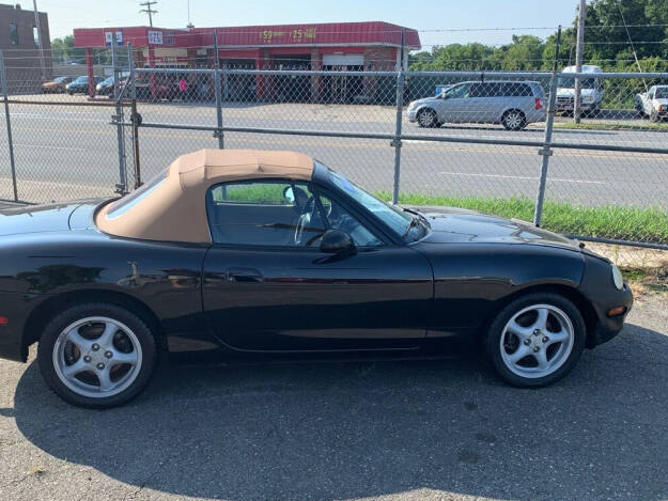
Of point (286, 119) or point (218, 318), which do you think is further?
point (286, 119)

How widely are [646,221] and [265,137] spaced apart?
10.3 m

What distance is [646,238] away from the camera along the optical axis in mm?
7225

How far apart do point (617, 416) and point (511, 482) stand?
1.03 m

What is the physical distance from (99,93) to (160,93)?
30.7 ft

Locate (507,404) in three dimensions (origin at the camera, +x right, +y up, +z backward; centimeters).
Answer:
(103, -91, -387)

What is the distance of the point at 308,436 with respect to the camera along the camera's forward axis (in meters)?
3.46

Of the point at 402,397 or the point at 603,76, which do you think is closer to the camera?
the point at 402,397

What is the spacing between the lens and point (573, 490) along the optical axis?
308 centimetres

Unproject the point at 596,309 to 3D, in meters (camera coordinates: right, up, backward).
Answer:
(1.62, -0.36, -4.06)

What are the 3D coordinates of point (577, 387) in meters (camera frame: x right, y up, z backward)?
(1.53, -0.86, -4.13)

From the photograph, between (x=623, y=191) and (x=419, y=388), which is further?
(x=623, y=191)

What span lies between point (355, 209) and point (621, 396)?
1.99 metres

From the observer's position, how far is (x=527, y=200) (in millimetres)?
9177

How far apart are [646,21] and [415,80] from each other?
5667cm

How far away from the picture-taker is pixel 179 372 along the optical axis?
4173 mm

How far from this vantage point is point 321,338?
379cm

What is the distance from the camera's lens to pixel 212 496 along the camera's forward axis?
296cm

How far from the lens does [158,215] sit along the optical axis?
3.74 metres

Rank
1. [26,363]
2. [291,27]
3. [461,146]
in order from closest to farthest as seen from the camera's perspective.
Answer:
[26,363], [461,146], [291,27]

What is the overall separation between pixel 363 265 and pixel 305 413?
0.92m

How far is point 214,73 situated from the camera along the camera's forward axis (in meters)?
7.23

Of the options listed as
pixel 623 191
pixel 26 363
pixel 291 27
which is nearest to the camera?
pixel 26 363
